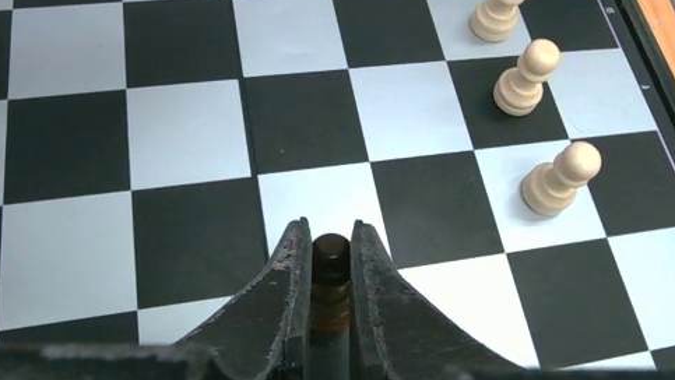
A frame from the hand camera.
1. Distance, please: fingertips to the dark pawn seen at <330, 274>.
approx. 1.2 cm
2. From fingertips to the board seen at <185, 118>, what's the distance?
approx. 7.1 cm
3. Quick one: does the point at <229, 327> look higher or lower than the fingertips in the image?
lower
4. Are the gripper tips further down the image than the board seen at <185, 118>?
yes
